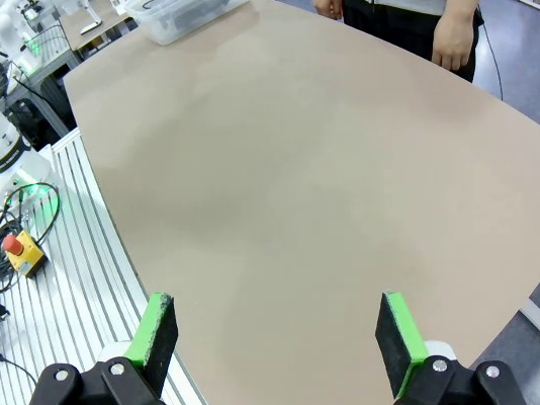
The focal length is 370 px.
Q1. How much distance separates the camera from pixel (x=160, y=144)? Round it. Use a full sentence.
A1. Pixel (x=160, y=144) lies at roughly 63cm from the camera.

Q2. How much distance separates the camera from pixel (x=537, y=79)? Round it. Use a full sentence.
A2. Pixel (x=537, y=79) lies at roughly 168cm from the camera.

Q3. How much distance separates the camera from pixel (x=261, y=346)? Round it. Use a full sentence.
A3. Pixel (x=261, y=346) lies at roughly 38cm from the camera.

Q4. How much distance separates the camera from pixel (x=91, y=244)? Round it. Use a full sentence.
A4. Pixel (x=91, y=244) lies at roughly 73cm from the camera.

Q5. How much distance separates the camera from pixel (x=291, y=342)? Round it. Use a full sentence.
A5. Pixel (x=291, y=342) lies at roughly 37cm from the camera.

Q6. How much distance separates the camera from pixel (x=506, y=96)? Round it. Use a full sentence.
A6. Pixel (x=506, y=96) lies at roughly 166cm from the camera.

